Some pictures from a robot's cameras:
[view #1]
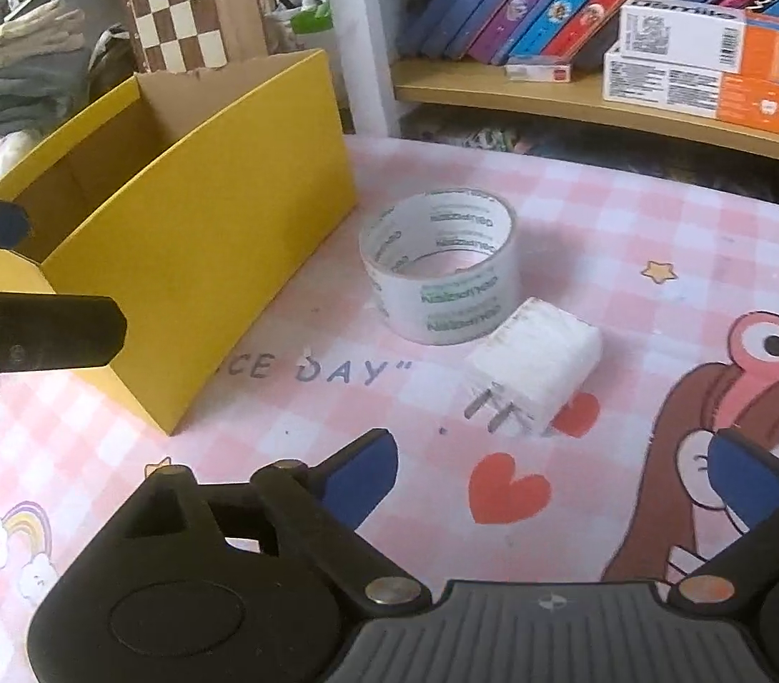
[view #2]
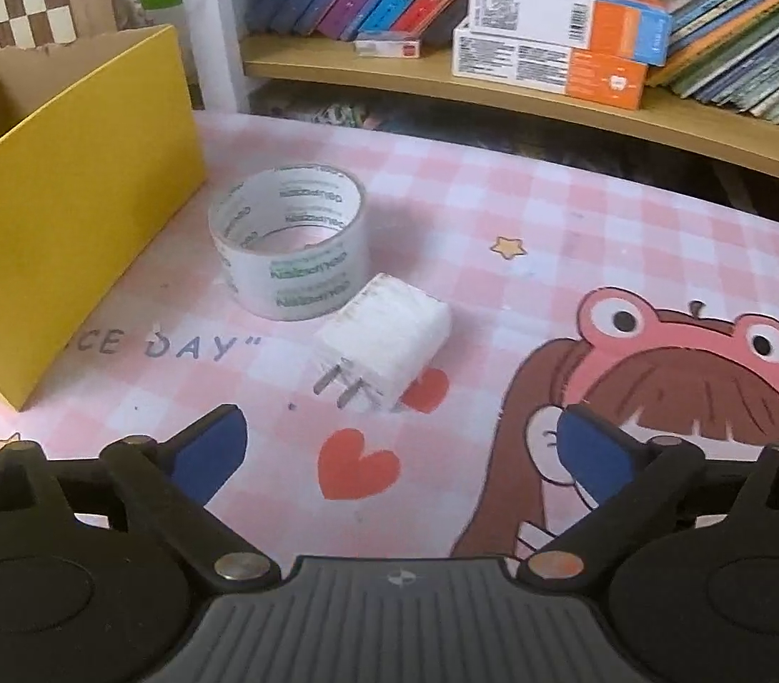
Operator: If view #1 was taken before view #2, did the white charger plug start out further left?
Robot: No
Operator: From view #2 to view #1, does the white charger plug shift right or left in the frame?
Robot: Right
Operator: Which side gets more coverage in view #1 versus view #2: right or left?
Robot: Left
